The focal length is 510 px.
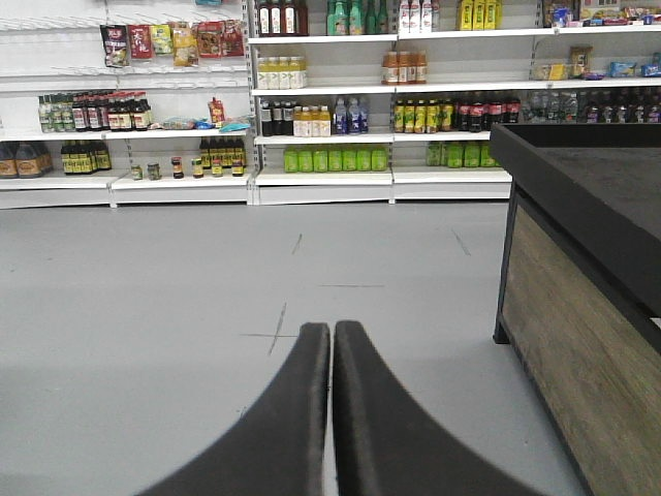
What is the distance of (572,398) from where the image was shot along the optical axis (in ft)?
3.773

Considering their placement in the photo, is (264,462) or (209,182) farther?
(209,182)

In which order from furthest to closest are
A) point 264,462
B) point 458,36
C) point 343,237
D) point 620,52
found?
point 620,52 → point 458,36 → point 343,237 → point 264,462

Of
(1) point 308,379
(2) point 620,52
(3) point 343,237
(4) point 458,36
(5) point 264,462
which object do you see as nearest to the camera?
(5) point 264,462

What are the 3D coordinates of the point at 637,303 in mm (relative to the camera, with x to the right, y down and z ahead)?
(548, 126, 911)

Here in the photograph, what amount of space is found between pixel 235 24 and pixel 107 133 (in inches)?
41.60

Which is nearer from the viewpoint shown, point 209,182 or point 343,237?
point 343,237

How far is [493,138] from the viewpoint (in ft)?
5.127

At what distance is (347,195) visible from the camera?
3.224 meters

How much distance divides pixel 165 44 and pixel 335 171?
1.341 metres

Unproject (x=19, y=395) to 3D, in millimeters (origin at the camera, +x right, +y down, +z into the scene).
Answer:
(-935, 494, 1564)

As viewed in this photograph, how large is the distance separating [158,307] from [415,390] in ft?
3.561

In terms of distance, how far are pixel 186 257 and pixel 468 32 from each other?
2006 millimetres

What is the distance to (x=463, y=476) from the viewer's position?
61 mm

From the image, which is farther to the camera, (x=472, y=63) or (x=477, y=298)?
(x=472, y=63)

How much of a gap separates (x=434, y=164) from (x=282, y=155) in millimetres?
1038

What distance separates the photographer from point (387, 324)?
187.9cm

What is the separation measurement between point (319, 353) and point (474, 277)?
223.2 centimetres

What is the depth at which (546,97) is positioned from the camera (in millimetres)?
3223

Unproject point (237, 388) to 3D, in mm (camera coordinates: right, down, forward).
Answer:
(-277, 475, 1565)

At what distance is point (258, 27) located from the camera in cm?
304.1

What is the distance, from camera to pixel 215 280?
7.415ft

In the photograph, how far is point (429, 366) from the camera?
1.643 meters
